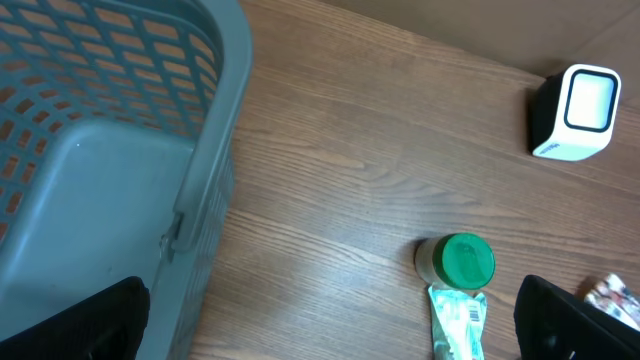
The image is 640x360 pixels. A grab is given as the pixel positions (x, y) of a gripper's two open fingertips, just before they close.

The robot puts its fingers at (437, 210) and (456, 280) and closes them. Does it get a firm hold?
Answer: No

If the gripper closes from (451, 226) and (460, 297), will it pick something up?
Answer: Yes

